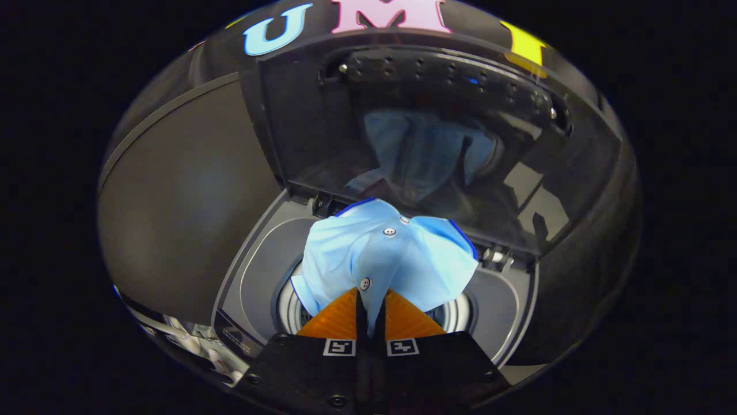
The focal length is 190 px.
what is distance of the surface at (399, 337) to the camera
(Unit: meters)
0.072

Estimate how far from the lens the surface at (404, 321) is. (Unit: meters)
0.088

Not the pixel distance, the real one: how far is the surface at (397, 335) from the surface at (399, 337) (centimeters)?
0.3

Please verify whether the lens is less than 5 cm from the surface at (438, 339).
No.

